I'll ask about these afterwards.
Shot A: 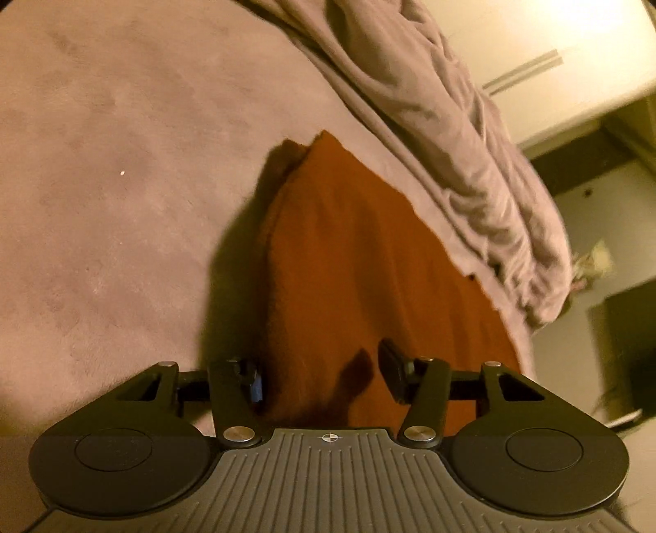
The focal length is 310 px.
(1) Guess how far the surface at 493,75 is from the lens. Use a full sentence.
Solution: Looking through the camera, the surface at 493,75 is about 1476 millimetres away.
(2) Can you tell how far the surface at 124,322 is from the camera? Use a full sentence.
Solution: The z-distance from the camera to the surface at 124,322 is 105 millimetres.
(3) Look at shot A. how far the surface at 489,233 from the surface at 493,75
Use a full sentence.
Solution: The distance separating the surface at 489,233 and the surface at 493,75 is roughly 1707 millimetres.
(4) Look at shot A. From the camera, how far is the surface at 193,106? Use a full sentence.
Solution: The surface at 193,106 lies at roughly 170 millimetres from the camera.
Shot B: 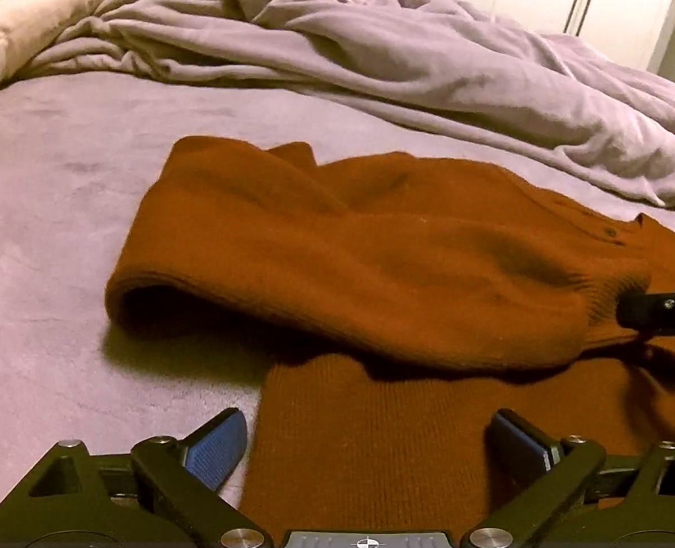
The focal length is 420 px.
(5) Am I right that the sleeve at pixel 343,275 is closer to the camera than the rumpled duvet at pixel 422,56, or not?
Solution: yes
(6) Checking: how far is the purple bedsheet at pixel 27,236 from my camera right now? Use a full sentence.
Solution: The range from the camera to the purple bedsheet at pixel 27,236 is 205 millimetres.
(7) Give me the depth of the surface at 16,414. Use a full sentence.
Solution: Looking through the camera, the surface at 16,414 is about 122 millimetres away.
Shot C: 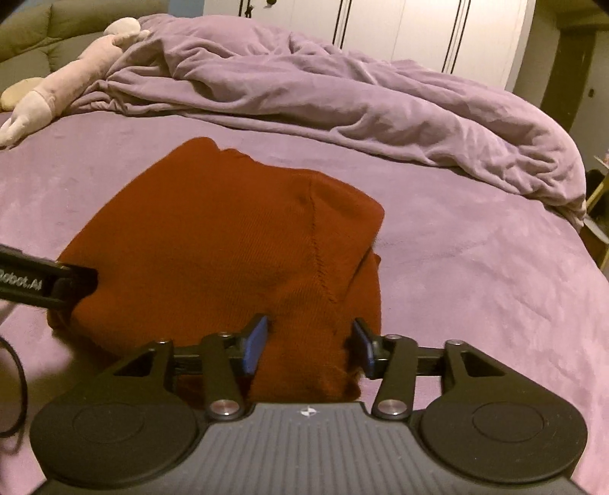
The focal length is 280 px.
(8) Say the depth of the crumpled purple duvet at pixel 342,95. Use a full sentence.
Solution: In this image, the depth of the crumpled purple duvet at pixel 342,95 is roughly 458 millimetres.
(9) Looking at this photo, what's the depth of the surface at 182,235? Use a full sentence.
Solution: Relative to the camera, the surface at 182,235 sits at a depth of 164 millimetres.
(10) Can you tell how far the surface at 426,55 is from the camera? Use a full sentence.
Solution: The surface at 426,55 lies at roughly 1490 millimetres from the camera.
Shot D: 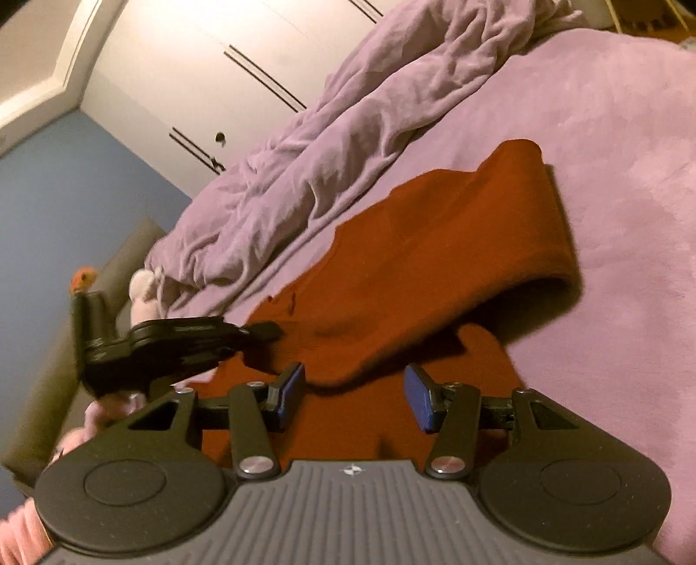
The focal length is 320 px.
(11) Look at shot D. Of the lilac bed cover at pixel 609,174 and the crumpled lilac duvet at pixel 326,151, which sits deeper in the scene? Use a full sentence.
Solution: Looking at the lilac bed cover at pixel 609,174 and the crumpled lilac duvet at pixel 326,151, the one further back is the crumpled lilac duvet.
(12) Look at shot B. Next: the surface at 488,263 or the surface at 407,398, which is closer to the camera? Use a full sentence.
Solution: Between the surface at 407,398 and the surface at 488,263, the nearer to the camera turns out to be the surface at 407,398.
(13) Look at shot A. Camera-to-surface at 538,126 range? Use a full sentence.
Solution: The camera sees the surface at 538,126 at a depth of 1589 millimetres.
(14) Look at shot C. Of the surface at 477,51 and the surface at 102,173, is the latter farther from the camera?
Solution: no
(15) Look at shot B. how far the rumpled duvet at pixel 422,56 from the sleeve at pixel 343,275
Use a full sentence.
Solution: The distance separating the rumpled duvet at pixel 422,56 and the sleeve at pixel 343,275 is roughly 400 millimetres.
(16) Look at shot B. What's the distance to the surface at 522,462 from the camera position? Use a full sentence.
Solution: The camera is separated from the surface at 522,462 by 106 millimetres.
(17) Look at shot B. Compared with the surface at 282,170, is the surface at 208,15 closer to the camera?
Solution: no
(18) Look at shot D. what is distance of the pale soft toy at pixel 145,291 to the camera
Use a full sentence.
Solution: The pale soft toy at pixel 145,291 sits 1045 millimetres from the camera.
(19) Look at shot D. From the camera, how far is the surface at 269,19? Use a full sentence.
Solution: The z-distance from the camera to the surface at 269,19 is 1454 millimetres.
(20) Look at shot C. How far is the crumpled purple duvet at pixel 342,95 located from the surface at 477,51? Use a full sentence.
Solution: The Euclidean distance from the crumpled purple duvet at pixel 342,95 to the surface at 477,51 measures 1788 millimetres.
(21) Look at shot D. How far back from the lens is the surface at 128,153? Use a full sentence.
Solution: Relative to the camera, the surface at 128,153 sits at a depth of 2006 millimetres.
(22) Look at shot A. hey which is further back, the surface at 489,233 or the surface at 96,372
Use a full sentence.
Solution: Of the surface at 489,233 and the surface at 96,372, the more distant from the viewpoint is the surface at 489,233.
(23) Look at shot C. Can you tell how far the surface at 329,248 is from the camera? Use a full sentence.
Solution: The estimated depth of the surface at 329,248 from the camera is 182 millimetres.
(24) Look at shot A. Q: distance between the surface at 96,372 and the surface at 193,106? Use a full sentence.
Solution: distance from the surface at 96,372 to the surface at 193,106 is roughly 170 millimetres
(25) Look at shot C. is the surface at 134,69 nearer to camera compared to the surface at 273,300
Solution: no
